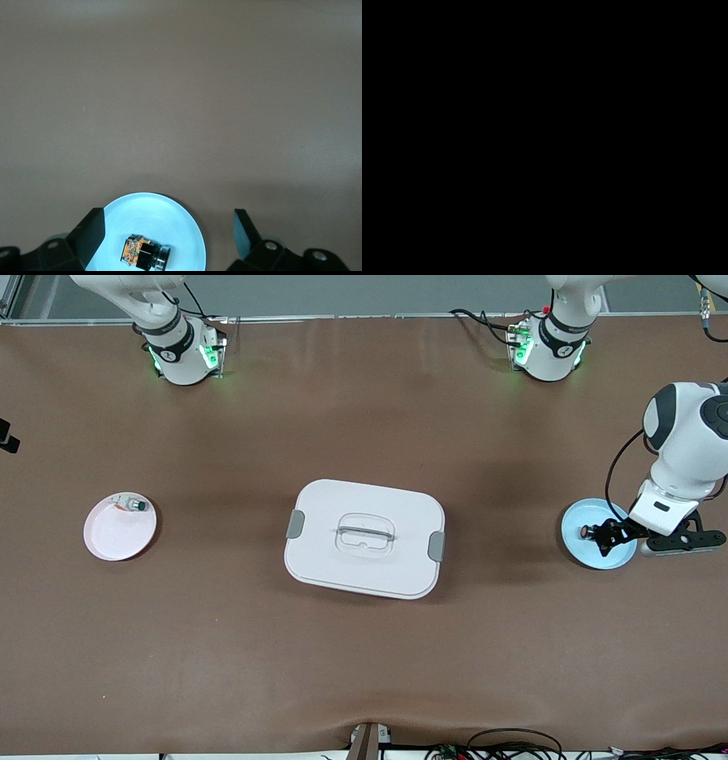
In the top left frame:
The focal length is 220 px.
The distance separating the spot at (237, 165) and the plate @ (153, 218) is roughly 159 millimetres.
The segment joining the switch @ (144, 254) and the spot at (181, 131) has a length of 192 millimetres.
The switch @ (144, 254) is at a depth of 314 millimetres.
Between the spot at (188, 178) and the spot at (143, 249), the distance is 122 millimetres.
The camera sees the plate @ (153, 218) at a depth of 348 millimetres.
